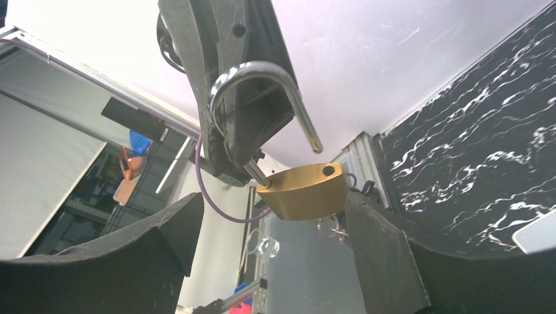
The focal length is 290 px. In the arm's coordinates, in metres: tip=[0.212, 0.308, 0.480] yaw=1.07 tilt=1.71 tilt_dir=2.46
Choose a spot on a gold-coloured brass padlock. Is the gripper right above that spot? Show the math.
Gold-coloured brass padlock: pixel (305, 194)
Where the gripper would land: (263, 193)
Offset right in the picture: about 0.003 m
Offset up in the picture: about 0.015 m
Picture right, in the arm's axes = (cos(yaw), sin(yaw)) = (cos(1.07), sin(1.07)) = (0.480, 0.877)
Picture up, in the arm's axes = (-sin(yaw), cos(yaw)) = (-0.877, 0.480)
Move = offset right * picture right + offset up * picture up = 0.003 * (0.480, 0.877) + 0.015 * (-0.877, 0.480) = (-0.012, 0.010) m
New position = tip + move = (0.212, 0.308) + (-0.012, 0.010) = (0.200, 0.318) m
Length of the move = sqrt((-0.012)^2 + 0.010^2) = 0.016 m
Lined up (within 0.02 m)? 0.016 < 0.02, so yes
